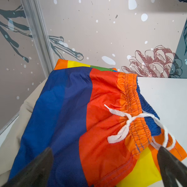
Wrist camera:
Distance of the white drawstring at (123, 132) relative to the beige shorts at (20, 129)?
~19.1 cm
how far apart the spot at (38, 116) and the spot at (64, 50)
~33.2 cm
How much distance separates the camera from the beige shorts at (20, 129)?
~21.2 cm
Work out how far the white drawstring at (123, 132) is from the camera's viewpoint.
~15.6 cm
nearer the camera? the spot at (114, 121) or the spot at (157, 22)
the spot at (114, 121)
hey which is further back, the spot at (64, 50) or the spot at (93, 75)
the spot at (64, 50)
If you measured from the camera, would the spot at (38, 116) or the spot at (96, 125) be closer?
the spot at (96, 125)
